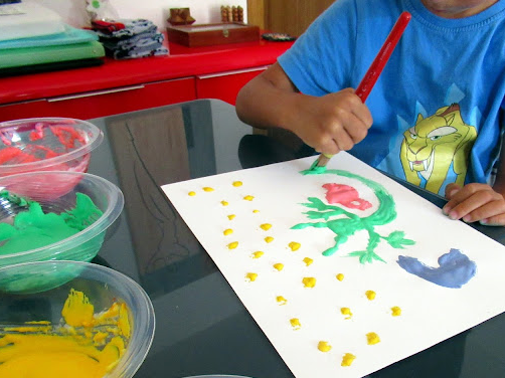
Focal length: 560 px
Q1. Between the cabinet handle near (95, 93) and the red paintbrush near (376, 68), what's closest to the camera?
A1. The red paintbrush

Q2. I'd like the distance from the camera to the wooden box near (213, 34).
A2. 135.9 centimeters

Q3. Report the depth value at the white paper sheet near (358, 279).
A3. 48.0 centimeters

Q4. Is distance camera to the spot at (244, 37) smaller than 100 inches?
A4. Yes

